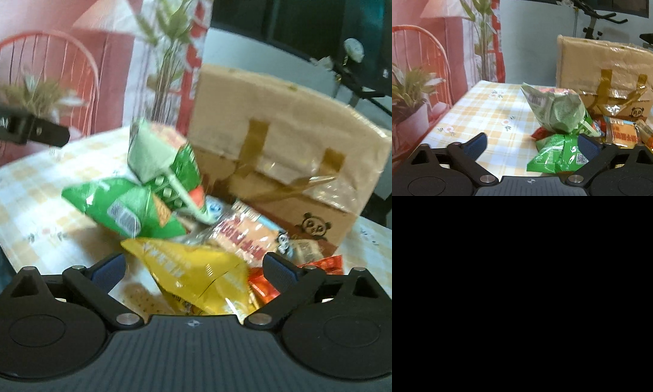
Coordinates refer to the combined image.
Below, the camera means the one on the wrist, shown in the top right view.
[request] How wide should I open the fingers to get around the crumpled pale green bag at (x=555, y=112)? Answer in a sentence.
[reply] Edge to edge, the crumpled pale green bag at (x=555, y=112) spans 11.2 cm.
[request] What distance is there between the table at (x=487, y=107) and the cardboard box at (x=611, y=67)? Answer in a sentence.
[reply] The vector from the table at (x=487, y=107) to the cardboard box at (x=611, y=67) has a length of 37.3 cm.
[request] Which is further off, the table at (x=487, y=107) or the orange-labelled flat packet at (x=623, y=134)? Answer in a sentence.
[reply] Of the table at (x=487, y=107) and the orange-labelled flat packet at (x=623, y=134), the one farther from the camera is the table.
[request] How much distance separates the camera from the cardboard box at (x=611, y=67)? Use a full sentence.
[reply] The distance between the camera and the cardboard box at (x=611, y=67) comes out to 30.2 cm.
